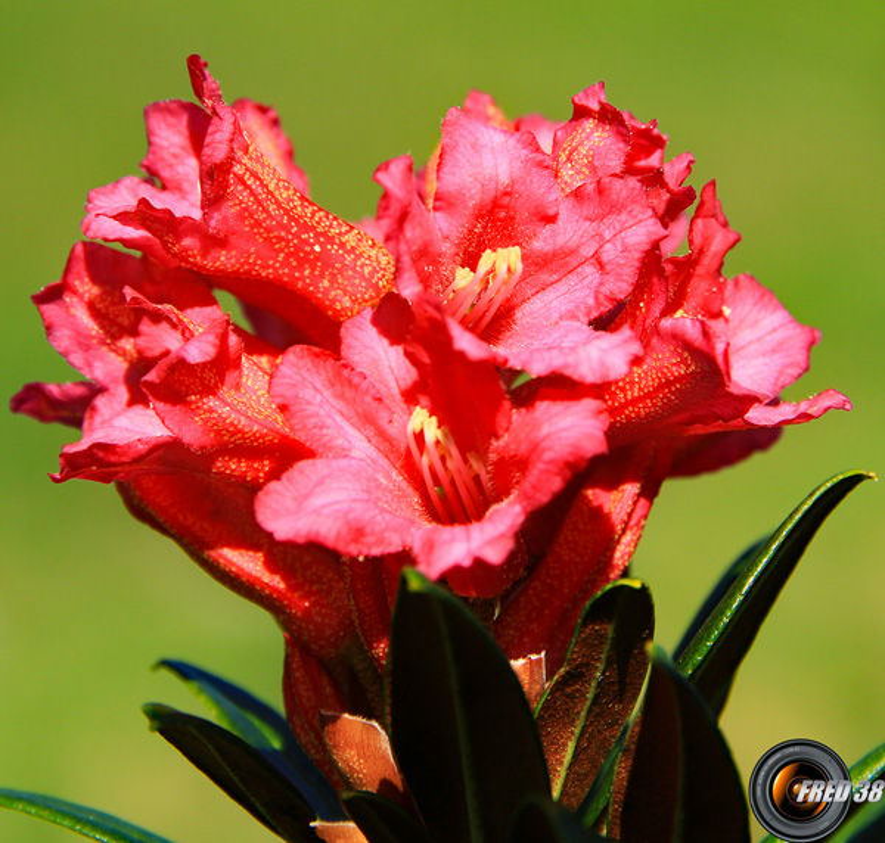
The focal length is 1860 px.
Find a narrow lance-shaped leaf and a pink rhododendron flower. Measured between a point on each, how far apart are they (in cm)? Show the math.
Narrow lance-shaped leaf: pixel (459, 716), depth ≈ 10.2 cm
Pink rhododendron flower: pixel (409, 369), depth ≈ 10.6 cm
Difference in the image plane ≈ 1.9 cm
Depth difference = 10.6 - 10.2 = 0.4 cm
Straight-line distance = √(difference in the image plane² + depth difference²) = √(1.9² + 0.4²) = 1.9 cm
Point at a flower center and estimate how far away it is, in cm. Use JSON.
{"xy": [447, 470], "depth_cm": 10.8}
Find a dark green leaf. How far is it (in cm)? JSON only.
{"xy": [757, 596], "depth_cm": 11.2}
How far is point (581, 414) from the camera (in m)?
0.102
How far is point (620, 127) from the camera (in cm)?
11.1
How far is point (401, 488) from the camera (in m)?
0.108
